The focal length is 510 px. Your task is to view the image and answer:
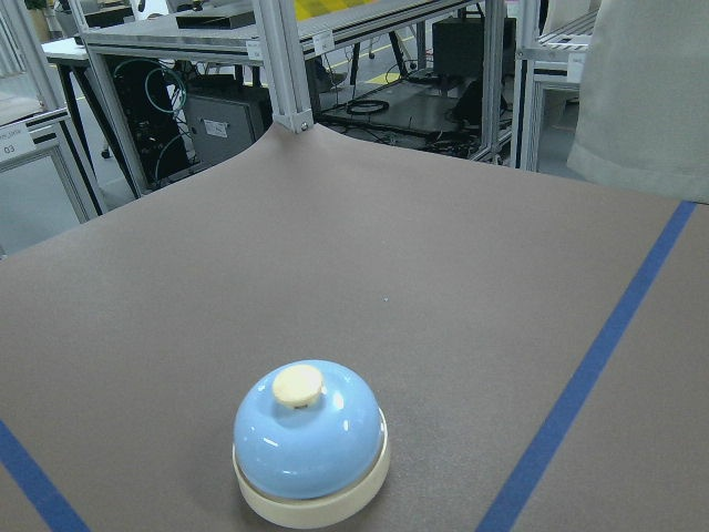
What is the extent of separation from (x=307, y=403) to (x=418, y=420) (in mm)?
69

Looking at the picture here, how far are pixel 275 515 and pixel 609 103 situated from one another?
932mm

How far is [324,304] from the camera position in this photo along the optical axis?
32.5 centimetres

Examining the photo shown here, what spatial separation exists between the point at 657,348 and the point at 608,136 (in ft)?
2.563

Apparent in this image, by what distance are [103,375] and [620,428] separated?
26.7 centimetres

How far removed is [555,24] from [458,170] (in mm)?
833

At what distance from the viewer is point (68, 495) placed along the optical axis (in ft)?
0.737

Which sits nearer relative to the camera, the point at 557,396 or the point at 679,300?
the point at 557,396

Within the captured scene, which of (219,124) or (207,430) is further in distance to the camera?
(219,124)

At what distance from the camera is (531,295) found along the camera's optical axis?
12.21 inches

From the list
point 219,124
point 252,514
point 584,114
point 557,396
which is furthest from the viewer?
point 219,124

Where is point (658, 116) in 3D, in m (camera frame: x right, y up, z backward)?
(0.510, 0.254, -0.860)

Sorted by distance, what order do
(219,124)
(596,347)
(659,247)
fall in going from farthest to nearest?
1. (219,124)
2. (659,247)
3. (596,347)

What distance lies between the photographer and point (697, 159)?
858mm

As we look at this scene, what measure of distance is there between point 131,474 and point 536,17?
1017mm

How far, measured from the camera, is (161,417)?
10.20 inches

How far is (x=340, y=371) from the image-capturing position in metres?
0.214

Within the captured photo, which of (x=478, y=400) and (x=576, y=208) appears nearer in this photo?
(x=478, y=400)

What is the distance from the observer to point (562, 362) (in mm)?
261

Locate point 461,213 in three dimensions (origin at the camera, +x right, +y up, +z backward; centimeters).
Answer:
(8.5, 4.3, -40.7)

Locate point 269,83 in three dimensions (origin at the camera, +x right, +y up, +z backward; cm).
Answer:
(-9.1, 19.7, -55.0)

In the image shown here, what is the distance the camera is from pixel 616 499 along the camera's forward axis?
0.647 feet

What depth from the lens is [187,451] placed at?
0.783 feet
